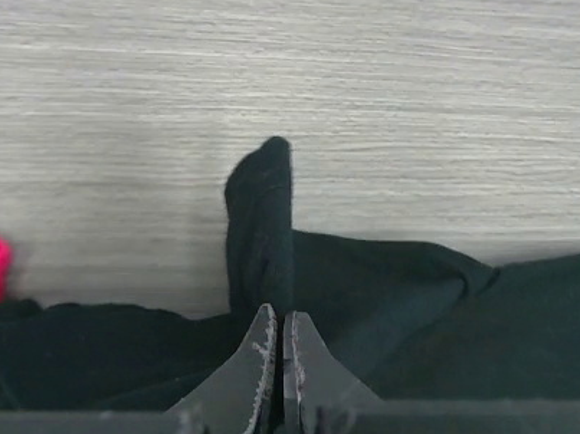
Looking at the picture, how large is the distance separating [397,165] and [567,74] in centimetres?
13.4

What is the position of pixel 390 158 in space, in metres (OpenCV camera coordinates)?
(0.057, -0.032, 0.319)

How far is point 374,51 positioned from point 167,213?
0.500ft

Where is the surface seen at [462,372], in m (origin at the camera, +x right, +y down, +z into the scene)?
(0.091, 0.083, 0.292)

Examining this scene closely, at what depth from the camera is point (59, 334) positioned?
0.250 meters

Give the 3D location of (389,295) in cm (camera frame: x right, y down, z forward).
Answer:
(5.1, 4.1, 28.9)

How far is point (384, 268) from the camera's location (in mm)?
297

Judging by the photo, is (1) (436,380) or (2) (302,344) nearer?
(2) (302,344)

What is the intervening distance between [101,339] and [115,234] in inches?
2.13

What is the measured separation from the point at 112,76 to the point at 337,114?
0.121 meters

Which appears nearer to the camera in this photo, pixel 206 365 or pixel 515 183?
pixel 206 365

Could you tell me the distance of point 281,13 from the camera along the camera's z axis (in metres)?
0.327

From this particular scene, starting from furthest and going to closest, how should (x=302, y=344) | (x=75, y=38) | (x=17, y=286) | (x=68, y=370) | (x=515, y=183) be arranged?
(x=515, y=183), (x=75, y=38), (x=17, y=286), (x=68, y=370), (x=302, y=344)

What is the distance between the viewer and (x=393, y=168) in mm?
318

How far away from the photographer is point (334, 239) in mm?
298

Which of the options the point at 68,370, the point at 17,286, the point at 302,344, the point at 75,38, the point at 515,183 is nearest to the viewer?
the point at 302,344

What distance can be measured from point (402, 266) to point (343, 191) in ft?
0.169

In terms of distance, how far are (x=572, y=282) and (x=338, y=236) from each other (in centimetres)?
14.0

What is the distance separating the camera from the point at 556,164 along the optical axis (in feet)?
1.113

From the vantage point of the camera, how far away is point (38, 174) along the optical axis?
281 mm

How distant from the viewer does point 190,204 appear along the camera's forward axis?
29.2 cm

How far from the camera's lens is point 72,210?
0.920ft

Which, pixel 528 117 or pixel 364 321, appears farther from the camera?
pixel 528 117
